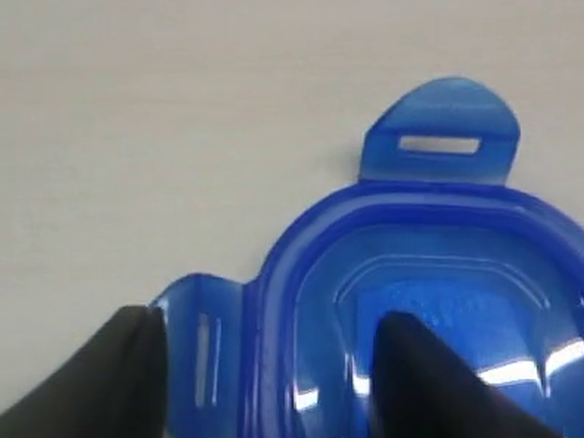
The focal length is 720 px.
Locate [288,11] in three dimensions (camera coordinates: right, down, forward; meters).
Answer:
(-0.001, -0.052, 0.180)

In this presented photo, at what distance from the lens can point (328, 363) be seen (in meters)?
0.13

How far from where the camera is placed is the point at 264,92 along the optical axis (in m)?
0.17

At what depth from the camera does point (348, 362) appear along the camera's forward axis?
12.8 centimetres

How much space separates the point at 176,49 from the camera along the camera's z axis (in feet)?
0.57

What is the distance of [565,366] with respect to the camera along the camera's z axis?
0.13m

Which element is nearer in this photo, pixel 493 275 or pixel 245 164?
pixel 493 275

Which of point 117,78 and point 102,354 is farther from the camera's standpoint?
point 117,78

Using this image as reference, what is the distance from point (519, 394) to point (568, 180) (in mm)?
62

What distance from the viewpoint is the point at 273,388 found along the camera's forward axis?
0.409 feet

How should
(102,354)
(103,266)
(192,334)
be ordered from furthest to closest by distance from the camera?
1. (103,266)
2. (192,334)
3. (102,354)

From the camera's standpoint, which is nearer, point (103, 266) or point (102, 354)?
point (102, 354)

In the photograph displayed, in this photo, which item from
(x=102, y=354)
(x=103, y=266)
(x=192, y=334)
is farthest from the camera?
(x=103, y=266)

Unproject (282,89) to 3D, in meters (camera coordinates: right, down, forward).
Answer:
(-0.002, -0.031, 0.172)

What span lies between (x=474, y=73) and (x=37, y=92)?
104 millimetres

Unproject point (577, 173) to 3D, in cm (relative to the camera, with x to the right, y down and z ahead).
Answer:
(6.6, -1.1, 17.1)

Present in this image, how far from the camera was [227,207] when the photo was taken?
0.16 metres

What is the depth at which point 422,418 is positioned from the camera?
91mm

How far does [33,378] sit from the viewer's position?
14.5 cm

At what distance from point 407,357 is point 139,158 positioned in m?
0.09

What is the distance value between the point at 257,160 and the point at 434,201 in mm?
47
